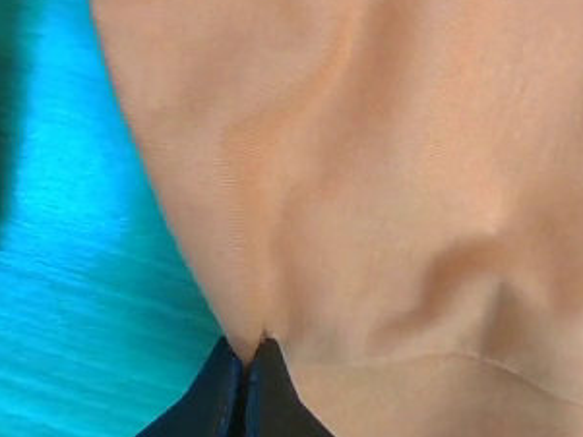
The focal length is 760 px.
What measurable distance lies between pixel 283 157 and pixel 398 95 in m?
0.024

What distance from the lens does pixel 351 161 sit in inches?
5.61

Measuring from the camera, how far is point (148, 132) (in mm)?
136

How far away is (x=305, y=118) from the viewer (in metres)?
0.141

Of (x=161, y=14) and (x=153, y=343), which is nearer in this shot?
(x=161, y=14)

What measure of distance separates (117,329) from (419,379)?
6.4 centimetres

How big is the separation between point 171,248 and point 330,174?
3.4cm

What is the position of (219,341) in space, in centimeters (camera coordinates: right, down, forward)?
(-1.4, 2.3, 14.3)

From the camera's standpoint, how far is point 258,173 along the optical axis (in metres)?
0.142

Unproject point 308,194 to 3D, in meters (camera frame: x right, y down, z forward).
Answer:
(0.003, -0.004, 0.144)

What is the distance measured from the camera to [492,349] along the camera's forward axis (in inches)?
6.11

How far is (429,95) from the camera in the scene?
13.9 cm

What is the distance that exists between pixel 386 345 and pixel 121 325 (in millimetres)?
54

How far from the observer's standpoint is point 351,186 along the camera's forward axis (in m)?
0.143

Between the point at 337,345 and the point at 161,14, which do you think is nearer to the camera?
the point at 161,14

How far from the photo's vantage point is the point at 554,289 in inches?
5.81

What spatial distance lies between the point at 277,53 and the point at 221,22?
11 mm

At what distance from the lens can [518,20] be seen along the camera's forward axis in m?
0.138

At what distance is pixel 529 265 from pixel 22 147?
99 millimetres

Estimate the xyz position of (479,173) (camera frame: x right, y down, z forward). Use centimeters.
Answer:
(3.6, -0.9, 14.6)
